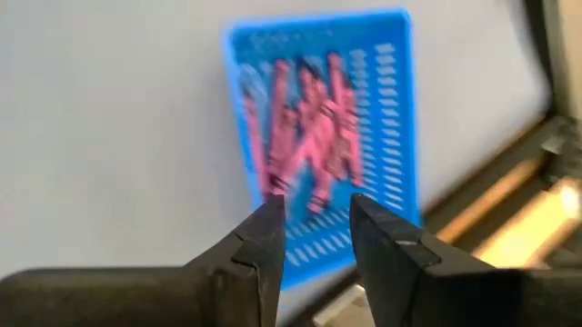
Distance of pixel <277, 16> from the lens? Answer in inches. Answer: About 8.0 in from the camera.
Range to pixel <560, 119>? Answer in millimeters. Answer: About 312 mm.
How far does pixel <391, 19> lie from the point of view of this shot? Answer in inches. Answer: Pixel <391, 19> sits about 6.8 in away.
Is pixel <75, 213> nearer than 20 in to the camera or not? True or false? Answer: true
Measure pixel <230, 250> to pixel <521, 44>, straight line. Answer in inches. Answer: Best guess: 13.9 in.
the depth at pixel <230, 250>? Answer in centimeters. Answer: It's roughly 6.5 cm from the lens.
